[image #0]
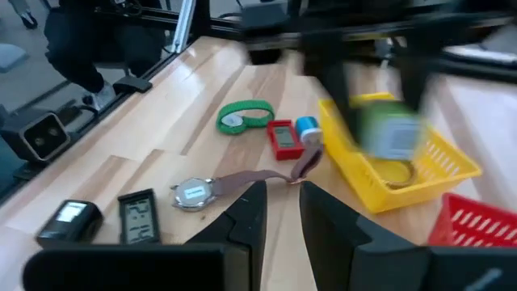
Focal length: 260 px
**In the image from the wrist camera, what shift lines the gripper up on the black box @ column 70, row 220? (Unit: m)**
0.170 m left / 0.080 m down

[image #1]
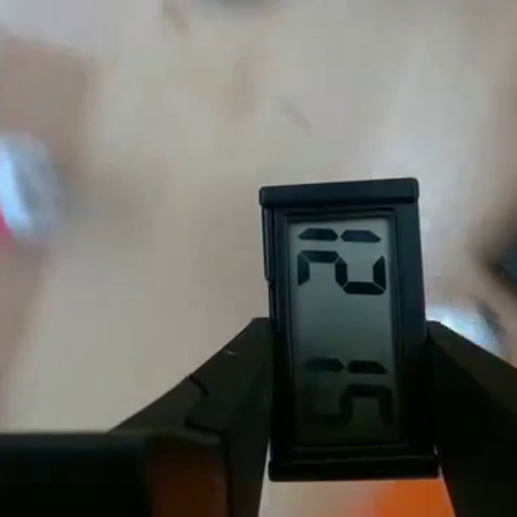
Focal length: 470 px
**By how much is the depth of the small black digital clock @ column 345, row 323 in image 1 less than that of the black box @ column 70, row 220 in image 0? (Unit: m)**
0.126 m

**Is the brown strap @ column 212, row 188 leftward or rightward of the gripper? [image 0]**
left

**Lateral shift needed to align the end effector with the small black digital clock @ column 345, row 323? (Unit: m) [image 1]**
0.002 m left

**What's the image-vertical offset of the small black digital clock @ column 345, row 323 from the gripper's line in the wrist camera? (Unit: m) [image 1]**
0.011 m up

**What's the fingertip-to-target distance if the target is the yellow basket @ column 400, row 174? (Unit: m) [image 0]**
about 0.268 m

